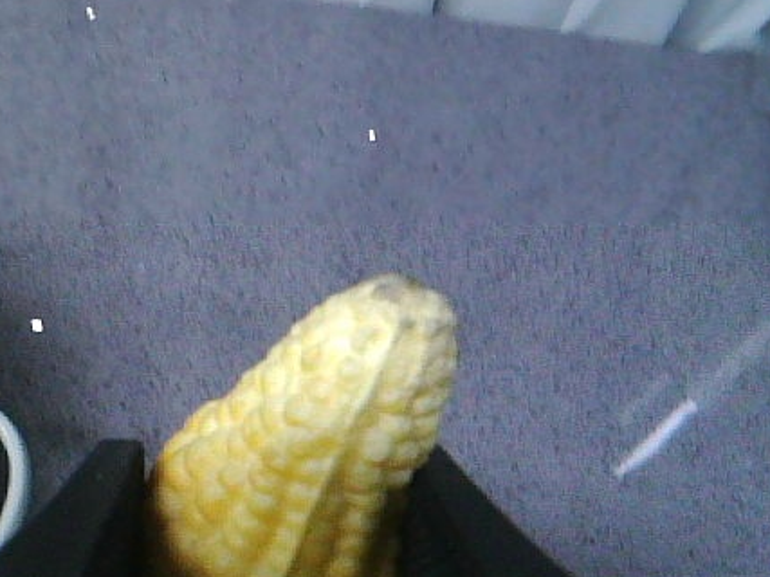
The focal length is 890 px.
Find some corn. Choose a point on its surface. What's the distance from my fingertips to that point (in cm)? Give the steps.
Where the fingertips would meet: pixel (275, 505), depth ≈ 12.0 cm
Corn: pixel (278, 484), depth ≈ 9.9 cm
Forward = object depth - fingertip depth = 9.9 - 12.0 = -2.1 cm
Right of the fingertips ≈ 0.0 cm
Down from the fingertips ≈ -0.8 cm
Straight-line distance = √(forward² + right² + down²) = √((-2.1)² + 0.0² + (-0.8)²) = 2.2 cm
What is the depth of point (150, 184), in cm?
52.2
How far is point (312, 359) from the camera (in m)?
0.101
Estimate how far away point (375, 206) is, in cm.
52.3
